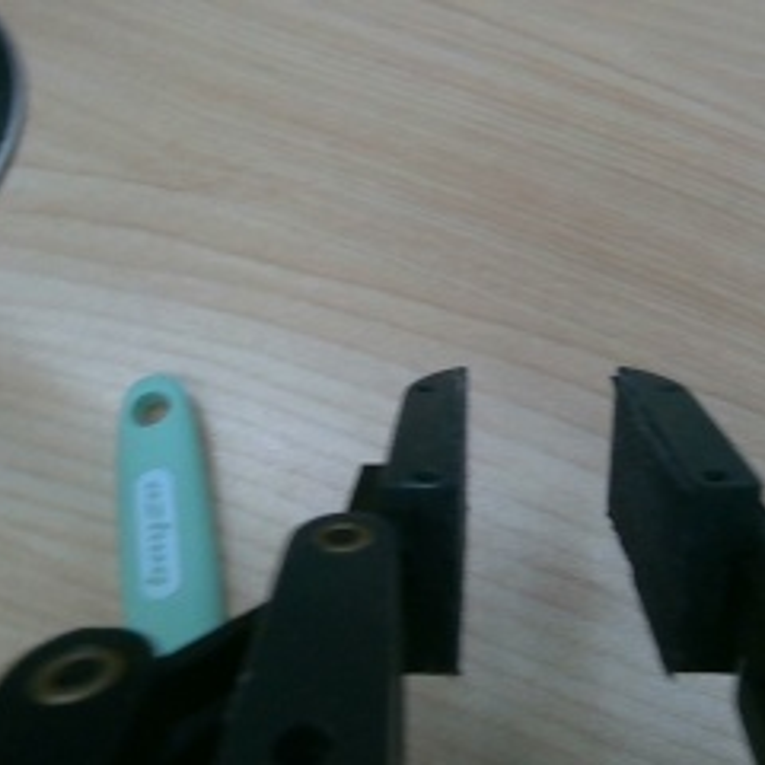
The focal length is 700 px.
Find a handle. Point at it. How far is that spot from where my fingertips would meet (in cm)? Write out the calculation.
Where the fingertips would meet: at (538, 422), depth ≈ 11.2 cm
Handle: at (167, 511), depth ≈ 13.3 cm
Forward = object depth − fingertip depth = 13.3 − 11.2 = 2.1 cm
Right of the fingertips ≈ -7.0 cm
Down from the fingertips ≈ 1.8 cm
Total distance = √(forward² + right² + down²) = √(2.1² + (-7.0)² + 1.8²) = 7.5 cm
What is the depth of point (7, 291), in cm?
15.8
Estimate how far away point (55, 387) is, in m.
0.148
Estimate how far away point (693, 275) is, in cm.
16.5
